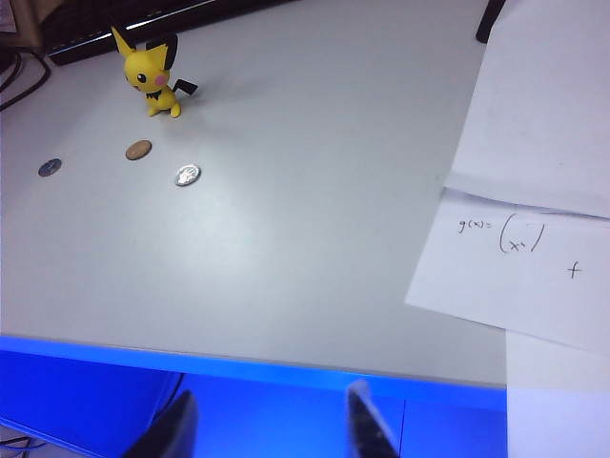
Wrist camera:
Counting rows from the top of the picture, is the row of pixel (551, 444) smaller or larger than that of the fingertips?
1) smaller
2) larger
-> 2
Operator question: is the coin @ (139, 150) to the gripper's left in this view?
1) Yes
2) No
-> 1
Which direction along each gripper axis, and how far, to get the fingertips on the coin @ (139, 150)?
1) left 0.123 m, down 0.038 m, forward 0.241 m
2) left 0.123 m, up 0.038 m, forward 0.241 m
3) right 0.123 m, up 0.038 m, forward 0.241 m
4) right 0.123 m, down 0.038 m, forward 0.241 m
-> 1
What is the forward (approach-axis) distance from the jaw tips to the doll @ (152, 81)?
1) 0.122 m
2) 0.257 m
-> 2
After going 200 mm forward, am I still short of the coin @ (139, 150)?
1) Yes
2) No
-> 1
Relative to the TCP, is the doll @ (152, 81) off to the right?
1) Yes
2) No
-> 2
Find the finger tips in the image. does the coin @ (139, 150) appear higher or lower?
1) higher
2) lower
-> 1
